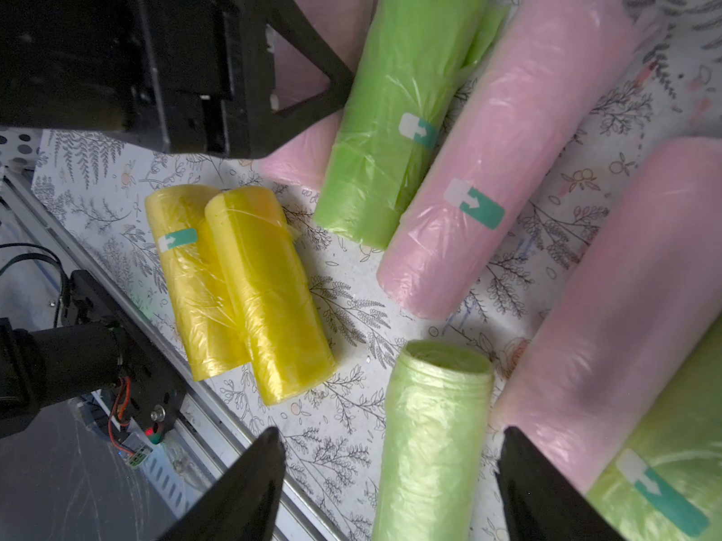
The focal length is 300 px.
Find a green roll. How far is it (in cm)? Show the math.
Position in the image: (438, 391)
Edges: (384, 438), (480, 453)
Span in the image = sqrt((480 - 384)^2 + (453 - 438)^2) = 97 px
Physical span: about 5.0 cm
Distance from the camera = focal length * physical span / span in the image = 300 * 5.0 / 97 = 15.5 cm
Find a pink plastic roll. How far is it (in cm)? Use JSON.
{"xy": [709, 199], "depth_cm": 10.8}
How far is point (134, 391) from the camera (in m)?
0.300
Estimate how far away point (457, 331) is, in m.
0.188
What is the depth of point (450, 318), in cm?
19.0
